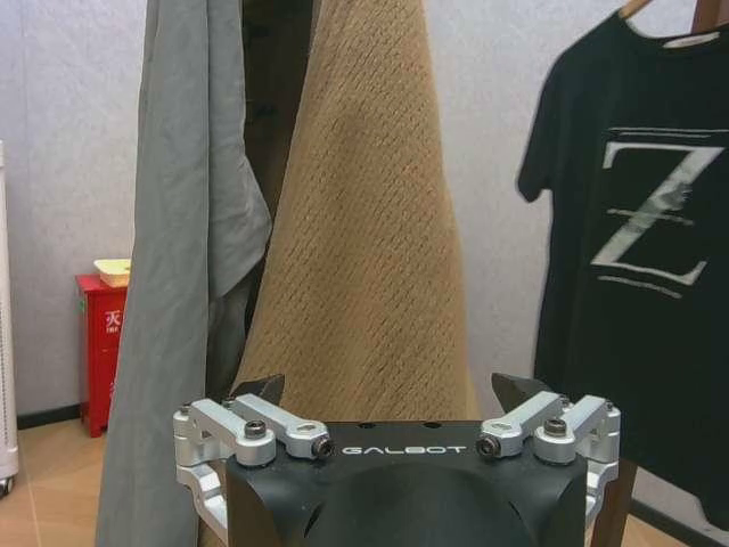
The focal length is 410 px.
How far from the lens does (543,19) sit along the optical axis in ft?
4.516

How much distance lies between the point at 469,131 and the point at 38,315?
1598 mm

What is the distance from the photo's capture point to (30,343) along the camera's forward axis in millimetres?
1243

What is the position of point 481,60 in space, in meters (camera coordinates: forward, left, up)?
(1.534, -0.468, 0.786)

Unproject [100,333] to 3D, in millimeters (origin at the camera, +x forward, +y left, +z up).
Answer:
(1242, 776, -190)

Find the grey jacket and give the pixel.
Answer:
(183,228)

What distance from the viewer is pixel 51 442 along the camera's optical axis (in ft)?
4.217

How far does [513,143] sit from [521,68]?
0.835 feet

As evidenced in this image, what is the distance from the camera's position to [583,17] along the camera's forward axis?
4.260 feet

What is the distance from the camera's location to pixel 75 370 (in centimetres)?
134.1

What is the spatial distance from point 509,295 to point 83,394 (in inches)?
59.75

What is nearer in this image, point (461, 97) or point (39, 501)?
point (39, 501)

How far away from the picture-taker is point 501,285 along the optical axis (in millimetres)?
1567

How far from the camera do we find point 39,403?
129.6 cm

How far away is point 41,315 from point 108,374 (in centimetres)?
26.8

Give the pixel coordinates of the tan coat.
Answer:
(365, 228)

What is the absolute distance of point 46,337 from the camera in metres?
1.266

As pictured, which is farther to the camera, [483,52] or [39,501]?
[483,52]
